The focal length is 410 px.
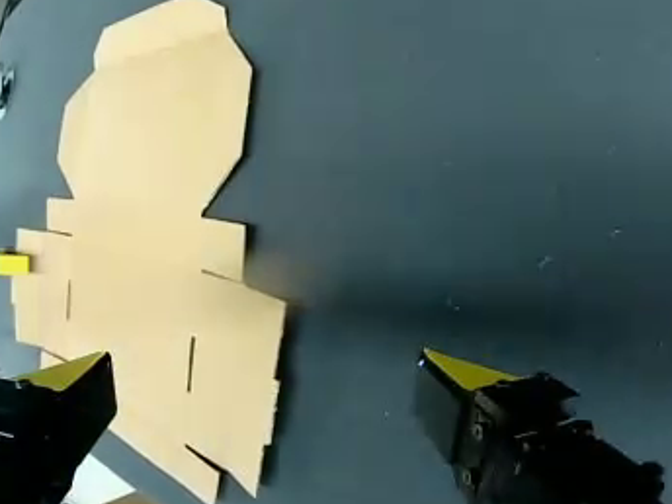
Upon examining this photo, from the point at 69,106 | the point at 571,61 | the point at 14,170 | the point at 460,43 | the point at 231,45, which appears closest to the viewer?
the point at 571,61

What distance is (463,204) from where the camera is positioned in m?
0.195

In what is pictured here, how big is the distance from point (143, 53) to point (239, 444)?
1.082ft

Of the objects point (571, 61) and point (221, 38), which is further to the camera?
point (221, 38)

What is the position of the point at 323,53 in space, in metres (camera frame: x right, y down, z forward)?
(-0.005, -0.118, 0.227)

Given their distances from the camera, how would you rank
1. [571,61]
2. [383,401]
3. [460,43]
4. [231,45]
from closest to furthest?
[571,61]
[460,43]
[383,401]
[231,45]

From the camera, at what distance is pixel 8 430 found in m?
0.052

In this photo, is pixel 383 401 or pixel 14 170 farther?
pixel 14 170

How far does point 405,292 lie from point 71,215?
34.5 cm

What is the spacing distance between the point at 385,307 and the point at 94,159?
0.307 m

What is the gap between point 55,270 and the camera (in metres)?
0.375

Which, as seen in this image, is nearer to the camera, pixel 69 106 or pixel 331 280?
pixel 331 280

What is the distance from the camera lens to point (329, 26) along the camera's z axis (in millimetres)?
225

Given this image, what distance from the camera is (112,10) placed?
0.340m

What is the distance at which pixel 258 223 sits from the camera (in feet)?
0.819

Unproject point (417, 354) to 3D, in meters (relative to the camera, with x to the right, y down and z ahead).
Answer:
(0.043, 0.053, 0.206)

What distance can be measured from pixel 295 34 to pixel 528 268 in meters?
0.194

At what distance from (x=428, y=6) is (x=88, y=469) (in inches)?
95.27

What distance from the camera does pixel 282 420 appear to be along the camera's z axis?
0.243 meters

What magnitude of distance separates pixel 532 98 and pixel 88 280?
0.385 meters

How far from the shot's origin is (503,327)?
18.6 centimetres

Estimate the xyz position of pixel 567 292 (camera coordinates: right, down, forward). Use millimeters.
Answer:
(110, 20, 172)

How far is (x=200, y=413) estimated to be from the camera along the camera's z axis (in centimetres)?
27.2
